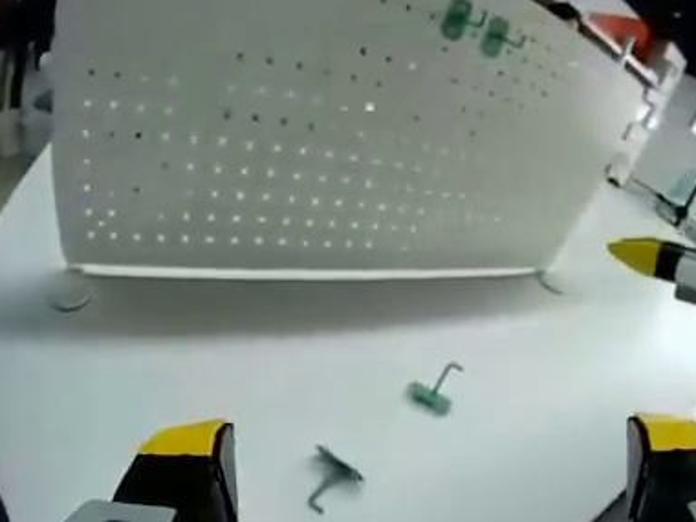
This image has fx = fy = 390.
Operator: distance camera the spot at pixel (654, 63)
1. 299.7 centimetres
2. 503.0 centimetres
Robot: 1.
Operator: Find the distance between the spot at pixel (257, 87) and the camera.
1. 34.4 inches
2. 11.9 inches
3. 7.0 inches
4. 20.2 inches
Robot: 2.
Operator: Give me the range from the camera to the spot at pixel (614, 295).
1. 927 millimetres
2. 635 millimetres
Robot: 2.
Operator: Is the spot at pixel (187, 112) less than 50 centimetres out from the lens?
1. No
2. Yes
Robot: 2.
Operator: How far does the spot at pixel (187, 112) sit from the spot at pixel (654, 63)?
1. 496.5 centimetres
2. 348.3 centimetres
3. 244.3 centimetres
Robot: 1.
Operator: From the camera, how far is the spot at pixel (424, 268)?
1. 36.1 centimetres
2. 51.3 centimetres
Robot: 2.
